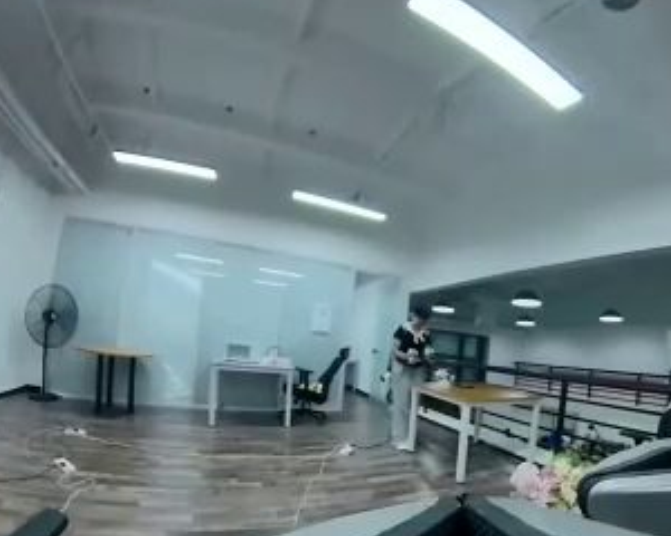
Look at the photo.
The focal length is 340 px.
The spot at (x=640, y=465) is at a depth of 110mm.
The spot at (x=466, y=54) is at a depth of 2800mm.
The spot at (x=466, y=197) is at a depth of 4562mm.
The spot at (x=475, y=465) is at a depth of 2730mm.
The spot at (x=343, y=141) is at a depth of 4662mm.
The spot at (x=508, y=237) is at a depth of 3656mm.
